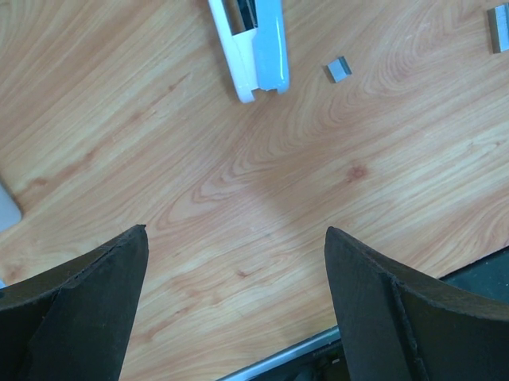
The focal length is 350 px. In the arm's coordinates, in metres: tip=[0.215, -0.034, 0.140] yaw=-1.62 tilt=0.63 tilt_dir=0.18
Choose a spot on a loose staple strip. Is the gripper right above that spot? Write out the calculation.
Loose staple strip: at (504, 26)
Spot straight below the gripper: (262, 171)
Offset right in the image ≈ 0.155 m
Offset up in the image ≈ 0.105 m
Image right, in the arm's axes = (cos(yaw), sin(yaw)) = (cos(-1.62), sin(-1.62)) = (-0.049, -0.999)
Image up, in the arm's axes = (-sin(yaw), cos(yaw)) = (0.999, -0.049)
Move = offset right × image right + offset up × image up = 0.155 × (-0.049, -0.999) + 0.105 × (0.999, -0.049) = (0.097, -0.160) m
Target = tip + move = (0.215, -0.034) + (0.097, -0.160) = (0.312, -0.194) m
Distance to move = √(0.097² + (-0.160)²) = 0.187 m
Lined up (within 0.02 m)? 0.187 ≥ 0.02, so no
